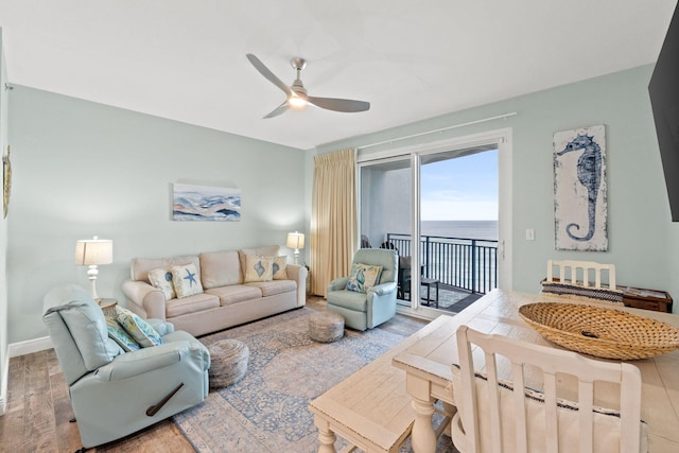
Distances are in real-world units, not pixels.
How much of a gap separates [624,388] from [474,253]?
4.52 m

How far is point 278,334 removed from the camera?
3.36m

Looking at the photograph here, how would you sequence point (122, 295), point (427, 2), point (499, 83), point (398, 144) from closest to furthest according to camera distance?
1. point (427, 2)
2. point (499, 83)
3. point (122, 295)
4. point (398, 144)

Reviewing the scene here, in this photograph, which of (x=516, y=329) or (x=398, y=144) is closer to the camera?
(x=516, y=329)

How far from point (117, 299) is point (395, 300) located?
3360mm

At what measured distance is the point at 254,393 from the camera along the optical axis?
2242 mm

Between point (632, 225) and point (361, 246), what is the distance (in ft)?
10.3

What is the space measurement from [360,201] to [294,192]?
135 centimetres

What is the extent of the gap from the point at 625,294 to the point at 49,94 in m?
5.60

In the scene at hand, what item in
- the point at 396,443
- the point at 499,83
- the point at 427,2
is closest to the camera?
the point at 396,443

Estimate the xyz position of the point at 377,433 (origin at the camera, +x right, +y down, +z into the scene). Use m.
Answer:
(0.16, 0.88, 1.23)

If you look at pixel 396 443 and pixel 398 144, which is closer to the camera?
pixel 396 443

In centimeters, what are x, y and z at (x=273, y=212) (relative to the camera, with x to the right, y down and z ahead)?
(-114, -24, 500)

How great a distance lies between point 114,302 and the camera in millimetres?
2932

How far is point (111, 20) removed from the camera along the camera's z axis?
6.39ft

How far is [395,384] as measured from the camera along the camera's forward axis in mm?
1583

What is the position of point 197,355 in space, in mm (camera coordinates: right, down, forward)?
(-984, 900, 2014)

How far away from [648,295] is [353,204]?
10.9ft

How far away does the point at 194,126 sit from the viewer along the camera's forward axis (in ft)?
13.3

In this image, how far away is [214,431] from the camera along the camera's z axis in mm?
1841

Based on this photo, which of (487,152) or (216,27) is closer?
(216,27)

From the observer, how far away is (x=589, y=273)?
2.70m

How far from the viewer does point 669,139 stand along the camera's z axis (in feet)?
4.91
